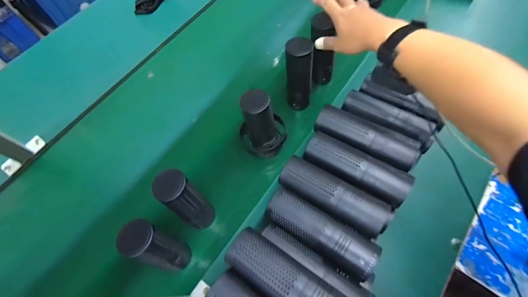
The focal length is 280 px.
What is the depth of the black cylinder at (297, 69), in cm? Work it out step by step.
Edge pixels: (299, 36), (299, 110)
Actual size ≈ 15.9 cm
Size in the image = 110 - 36 = 74 px
Depth = focal length · actual size / size in the image = 280 · 15.9 / 74 = 60.2 cm
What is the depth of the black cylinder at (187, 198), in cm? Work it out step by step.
Edge pixels: (159, 174), (207, 227)
Actual size ≈ 12.7 cm
Size in the image = √((207 - 159)² + (227 - 174)²) = 72 px
Depth = focal length · actual size / size in the image = 280 · 12.7 / 72 = 49.4 cm
